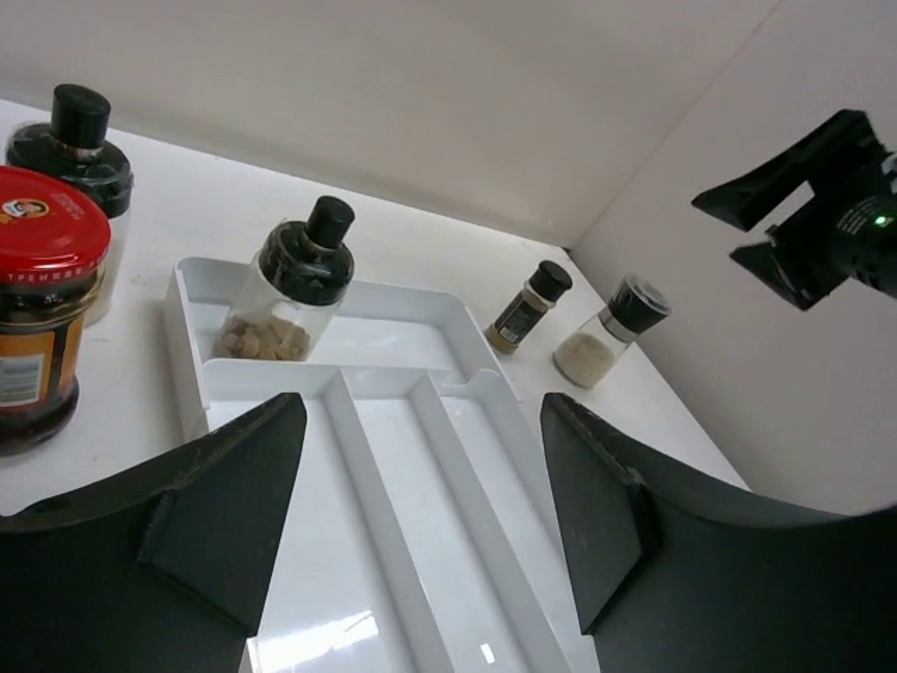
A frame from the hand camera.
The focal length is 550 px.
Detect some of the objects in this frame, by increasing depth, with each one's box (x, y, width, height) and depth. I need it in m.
1. glass jar with red lid: [0, 167, 111, 287]; 0.217 m
2. small spice bottle: [6, 84, 127, 241]; 0.281 m
3. glass bottle with black cap: [214, 196, 141, 166]; 0.335 m
4. white plastic tray: [165, 258, 432, 415]; 0.374 m
5. small spice bottle: [485, 261, 88, 94]; 0.554 m
6. small spice bottle: [554, 275, 116, 113]; 0.570 m

